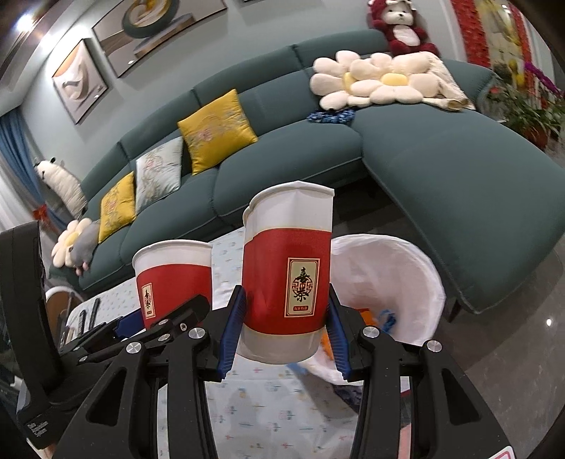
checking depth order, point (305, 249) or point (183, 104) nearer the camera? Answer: point (305, 249)
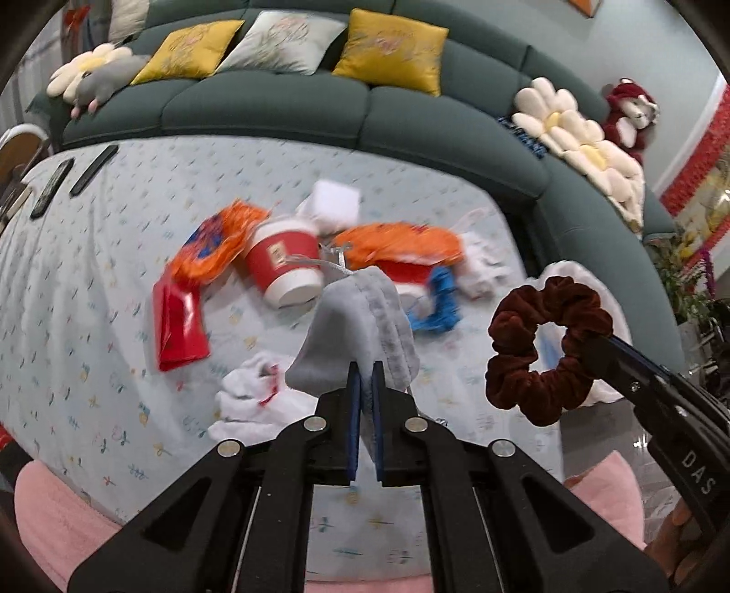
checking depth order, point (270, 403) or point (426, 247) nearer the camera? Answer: point (270, 403)
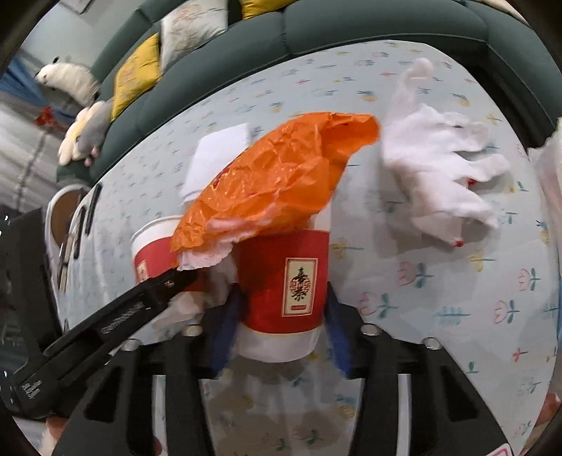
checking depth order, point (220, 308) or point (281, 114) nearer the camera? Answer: point (220, 308)
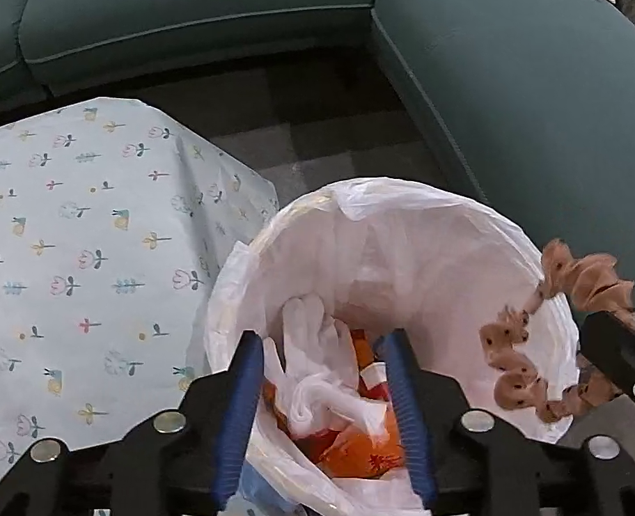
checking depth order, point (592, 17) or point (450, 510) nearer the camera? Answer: point (450, 510)
